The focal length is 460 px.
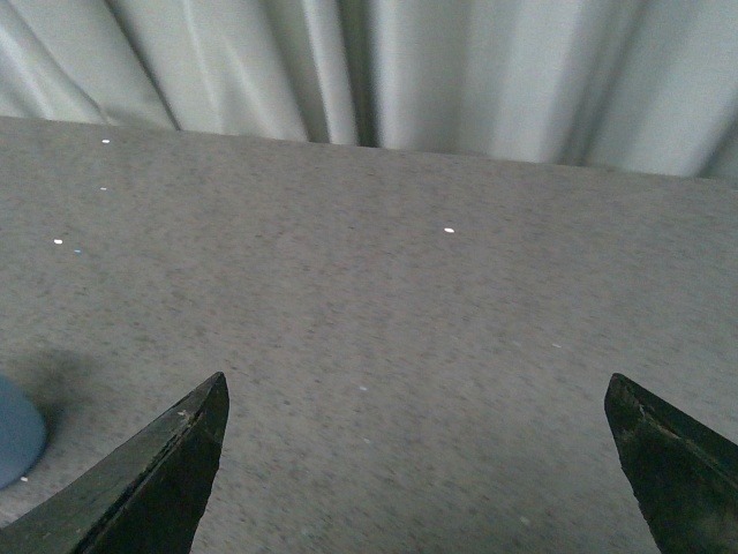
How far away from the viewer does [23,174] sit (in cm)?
47.7

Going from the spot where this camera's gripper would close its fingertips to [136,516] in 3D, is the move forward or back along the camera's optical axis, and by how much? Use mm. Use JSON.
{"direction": "back", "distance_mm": 33}

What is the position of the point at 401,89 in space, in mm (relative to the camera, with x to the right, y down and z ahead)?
(30, -180, 428)

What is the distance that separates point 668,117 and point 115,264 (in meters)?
0.503

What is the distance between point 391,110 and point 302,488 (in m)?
0.345

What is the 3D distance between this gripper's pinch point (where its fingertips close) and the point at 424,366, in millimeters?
225

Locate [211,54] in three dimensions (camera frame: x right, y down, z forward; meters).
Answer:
(-0.148, -0.213, 0.426)

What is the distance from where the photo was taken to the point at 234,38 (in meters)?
0.402

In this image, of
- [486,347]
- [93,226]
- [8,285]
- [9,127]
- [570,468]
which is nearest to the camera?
[570,468]

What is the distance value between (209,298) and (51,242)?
0.177 m

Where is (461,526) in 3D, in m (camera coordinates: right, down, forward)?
(0.053, 0.140, 0.261)

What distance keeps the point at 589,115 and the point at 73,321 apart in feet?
1.614

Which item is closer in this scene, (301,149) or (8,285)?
(8,285)

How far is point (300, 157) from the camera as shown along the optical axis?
0.466 meters

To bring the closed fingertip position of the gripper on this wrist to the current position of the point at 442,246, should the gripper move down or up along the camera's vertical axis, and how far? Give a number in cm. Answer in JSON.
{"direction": "up", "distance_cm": 5.3}

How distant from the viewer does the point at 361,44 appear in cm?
42.4

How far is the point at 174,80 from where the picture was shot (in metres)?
0.476

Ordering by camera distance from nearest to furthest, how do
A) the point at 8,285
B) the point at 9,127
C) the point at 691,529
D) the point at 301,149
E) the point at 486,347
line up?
the point at 691,529 < the point at 486,347 < the point at 8,285 < the point at 301,149 < the point at 9,127

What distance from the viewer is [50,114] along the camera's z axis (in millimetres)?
536

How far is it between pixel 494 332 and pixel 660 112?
264 mm

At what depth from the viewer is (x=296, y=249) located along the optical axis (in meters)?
0.393

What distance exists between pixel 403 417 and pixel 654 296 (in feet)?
0.704

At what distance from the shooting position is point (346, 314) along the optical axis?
0.351 meters

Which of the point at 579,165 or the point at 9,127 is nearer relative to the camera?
the point at 579,165

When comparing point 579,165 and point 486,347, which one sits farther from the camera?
point 579,165

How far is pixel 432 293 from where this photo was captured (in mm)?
358

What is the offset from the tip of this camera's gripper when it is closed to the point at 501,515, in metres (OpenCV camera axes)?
(0.068, 0.112, 0.163)
